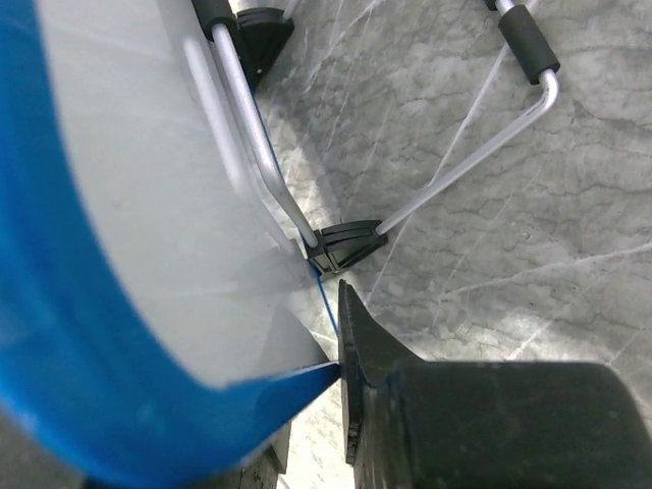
| distance camera to the spot at pixel (517, 180) (millimetres) | 151 |
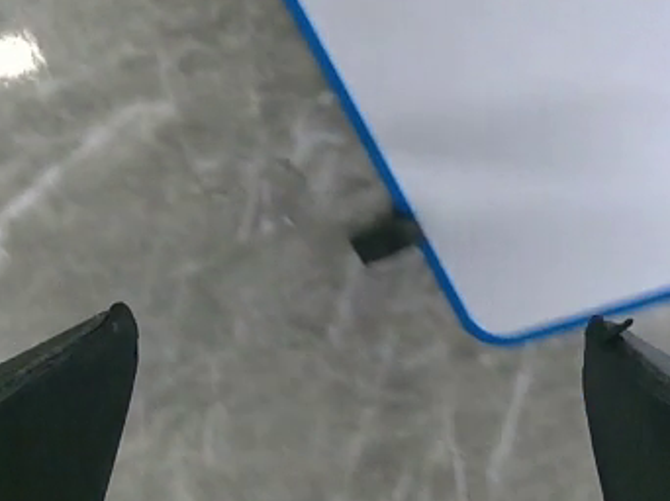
| distance camera to the spot at pixel (181, 286) (millimetres) | 334 |
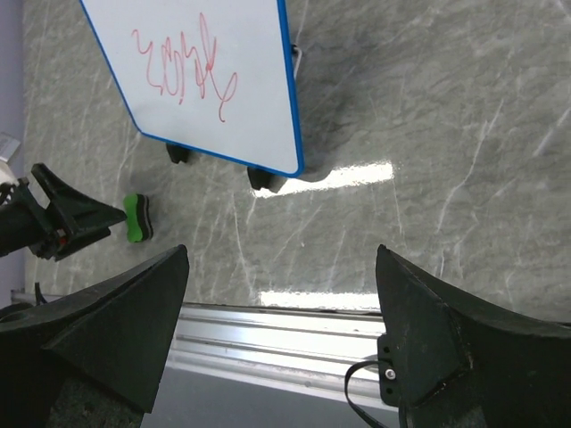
| distance camera to the spot at pixel (266, 251) (millimetres) | 432 |
